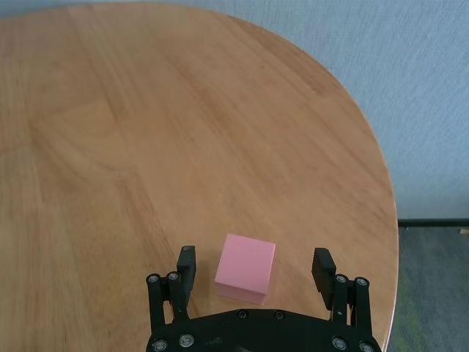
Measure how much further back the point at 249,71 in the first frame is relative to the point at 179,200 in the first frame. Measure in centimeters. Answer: 9.8 cm
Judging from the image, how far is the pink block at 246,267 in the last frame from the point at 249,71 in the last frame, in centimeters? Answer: 23.4 cm
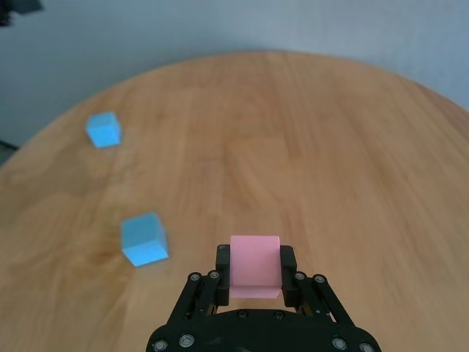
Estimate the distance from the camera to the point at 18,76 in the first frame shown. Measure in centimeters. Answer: 32.5 cm
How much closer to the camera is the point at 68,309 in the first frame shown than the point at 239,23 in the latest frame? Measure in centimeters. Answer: 33.7 cm
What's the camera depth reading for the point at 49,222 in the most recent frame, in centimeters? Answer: 29.7 cm
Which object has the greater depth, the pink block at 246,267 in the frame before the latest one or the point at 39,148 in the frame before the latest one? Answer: The point at 39,148 in the frame before the latest one
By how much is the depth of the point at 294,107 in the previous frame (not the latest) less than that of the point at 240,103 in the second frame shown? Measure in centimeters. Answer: 12.2 cm
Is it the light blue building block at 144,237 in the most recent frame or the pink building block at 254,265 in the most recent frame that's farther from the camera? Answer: The light blue building block
